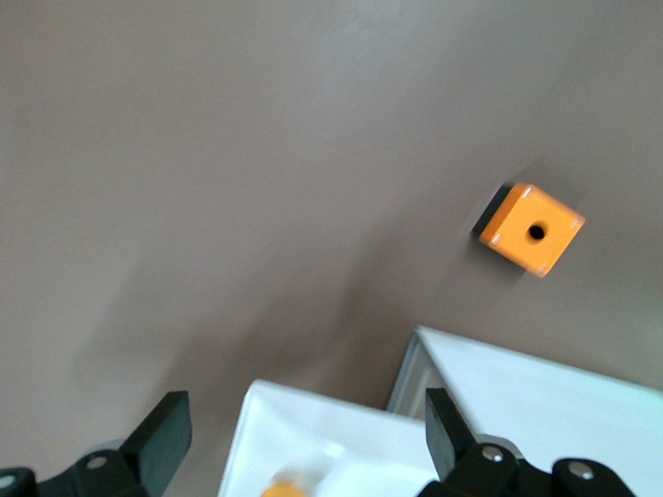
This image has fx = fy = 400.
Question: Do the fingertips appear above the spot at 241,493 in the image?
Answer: yes

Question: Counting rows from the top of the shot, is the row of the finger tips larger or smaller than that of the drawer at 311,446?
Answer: smaller

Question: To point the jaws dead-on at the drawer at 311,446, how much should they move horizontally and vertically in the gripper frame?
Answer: left: 5 mm / down: 105 mm

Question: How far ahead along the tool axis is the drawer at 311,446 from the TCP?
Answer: 128 mm

